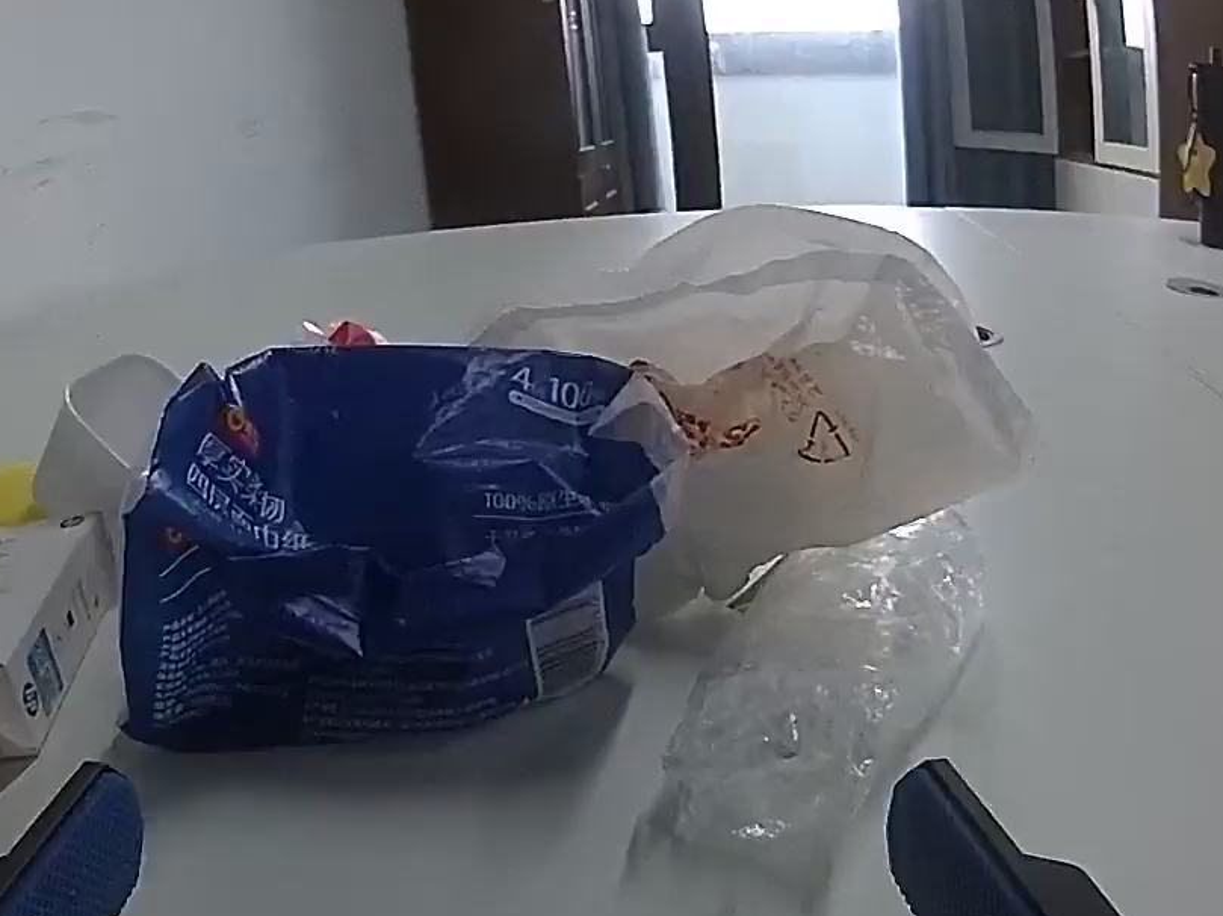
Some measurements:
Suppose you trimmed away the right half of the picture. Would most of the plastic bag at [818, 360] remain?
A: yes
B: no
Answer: B
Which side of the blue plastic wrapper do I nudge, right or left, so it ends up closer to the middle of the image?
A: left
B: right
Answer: A
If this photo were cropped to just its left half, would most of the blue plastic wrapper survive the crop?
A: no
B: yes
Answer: B
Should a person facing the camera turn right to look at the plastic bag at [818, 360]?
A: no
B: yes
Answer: A
